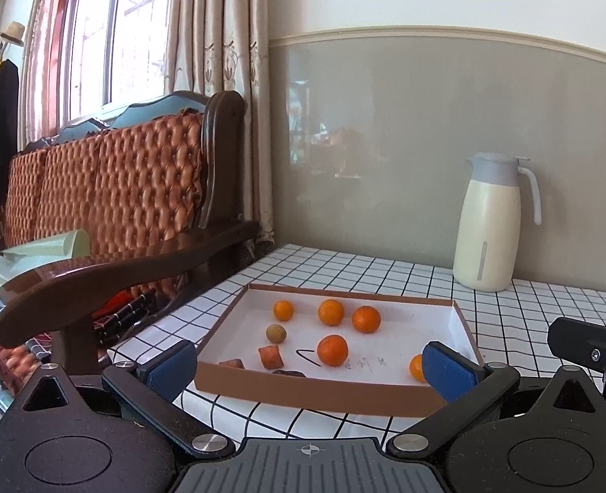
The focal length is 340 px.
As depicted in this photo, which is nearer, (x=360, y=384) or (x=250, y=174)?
(x=360, y=384)

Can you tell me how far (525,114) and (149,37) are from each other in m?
1.405

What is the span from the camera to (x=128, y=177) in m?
0.874

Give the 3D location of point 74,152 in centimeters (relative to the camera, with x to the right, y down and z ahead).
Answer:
(-83.8, -35.3, 102.5)

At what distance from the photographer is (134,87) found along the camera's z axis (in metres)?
1.239

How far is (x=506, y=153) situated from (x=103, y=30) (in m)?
1.713

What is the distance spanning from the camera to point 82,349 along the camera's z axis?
45.0 cm

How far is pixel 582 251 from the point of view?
1.989ft

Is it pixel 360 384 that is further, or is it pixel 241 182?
pixel 241 182

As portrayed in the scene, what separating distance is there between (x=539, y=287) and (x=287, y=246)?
62.7 centimetres

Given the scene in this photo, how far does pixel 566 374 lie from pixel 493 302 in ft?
1.900

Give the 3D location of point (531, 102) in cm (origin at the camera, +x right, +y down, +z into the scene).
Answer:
(50.5, -32.7, 58.9)

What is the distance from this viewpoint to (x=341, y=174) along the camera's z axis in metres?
0.835

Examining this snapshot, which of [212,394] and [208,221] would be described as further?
[208,221]

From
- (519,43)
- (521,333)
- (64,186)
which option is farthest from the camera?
(64,186)

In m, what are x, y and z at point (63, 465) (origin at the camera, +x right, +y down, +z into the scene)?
(-0.046, 0.040, 0.042)

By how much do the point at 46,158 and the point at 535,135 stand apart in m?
1.745

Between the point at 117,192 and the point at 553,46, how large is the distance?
120.5 cm

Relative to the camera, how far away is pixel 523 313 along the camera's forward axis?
0.526 meters

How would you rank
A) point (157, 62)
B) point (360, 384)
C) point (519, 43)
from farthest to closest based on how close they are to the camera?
point (157, 62) → point (519, 43) → point (360, 384)

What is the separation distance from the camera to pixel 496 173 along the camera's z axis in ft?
1.841

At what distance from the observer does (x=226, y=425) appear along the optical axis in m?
0.323

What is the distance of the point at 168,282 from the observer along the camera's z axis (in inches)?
31.05
